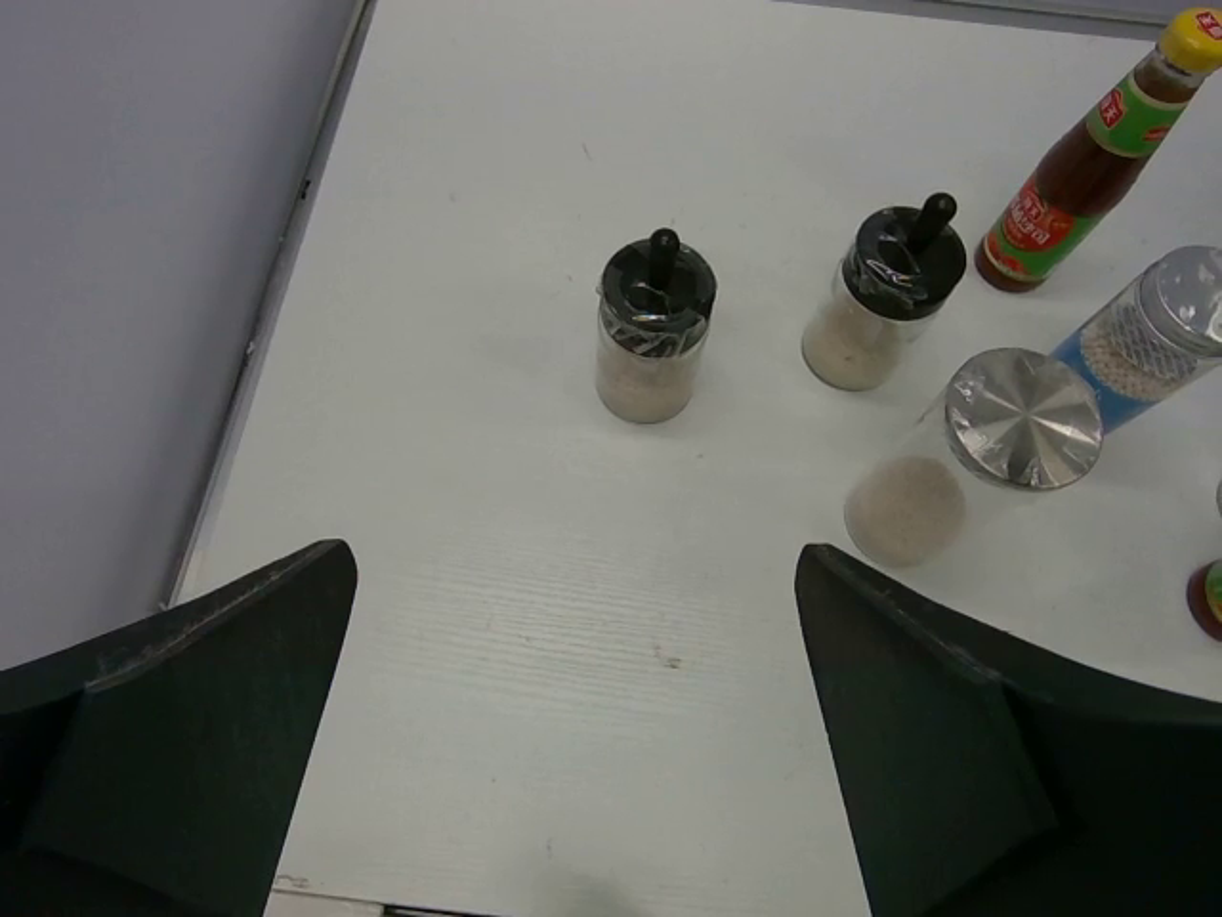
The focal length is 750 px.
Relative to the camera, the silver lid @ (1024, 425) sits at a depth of 31.5cm.
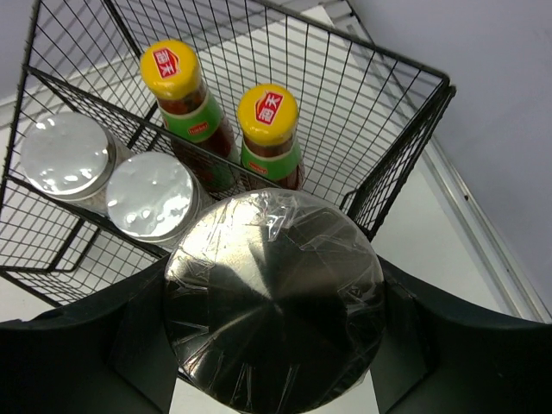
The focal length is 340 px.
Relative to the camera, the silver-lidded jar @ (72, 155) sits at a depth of 21.5cm.
